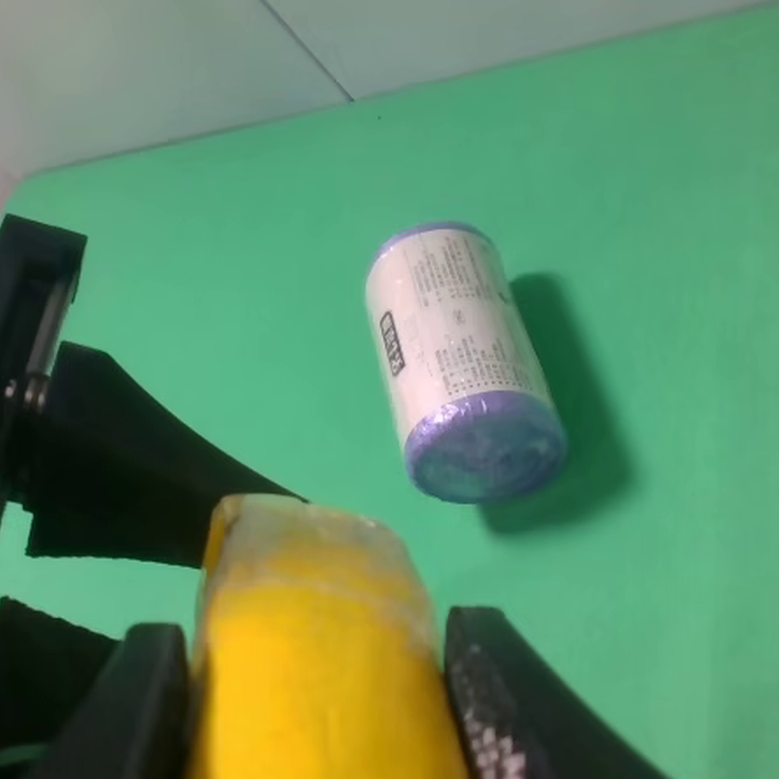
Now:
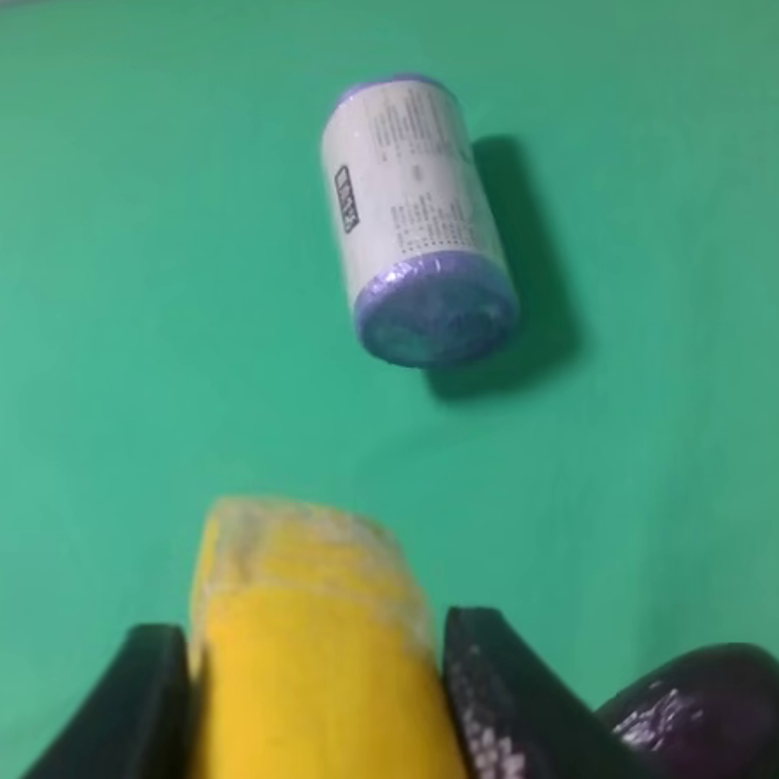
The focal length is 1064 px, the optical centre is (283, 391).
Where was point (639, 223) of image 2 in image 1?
[680, 354]
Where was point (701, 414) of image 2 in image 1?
[757, 544]
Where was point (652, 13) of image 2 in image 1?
[677, 153]
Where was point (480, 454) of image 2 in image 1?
[538, 589]
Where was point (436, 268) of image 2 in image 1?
[482, 408]
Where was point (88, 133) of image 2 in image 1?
[144, 284]
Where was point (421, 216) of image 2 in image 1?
[464, 358]
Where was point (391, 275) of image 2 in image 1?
[438, 417]
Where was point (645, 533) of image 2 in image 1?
[710, 667]
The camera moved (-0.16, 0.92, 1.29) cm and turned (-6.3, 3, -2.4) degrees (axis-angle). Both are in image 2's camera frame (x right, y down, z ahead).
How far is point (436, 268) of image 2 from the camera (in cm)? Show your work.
In image 1: (482, 408)
Lens distortion: small
Corrected for the turn = (482, 408) rotated by (6.3, -3, 2.4) degrees = (427, 298)
Disparity in y = 298 − 268 = 30 px
Pixels from centre = 298 − 391 = -93 px
Depth = (focal length × move down − pixels from centre × move ahead) / disparity = (1064 × 0.92 − (-93) × 1.29) / 30 = (978.88 − (-119.97)) / 30 = 1098.85 / 30 = 36.6 cm
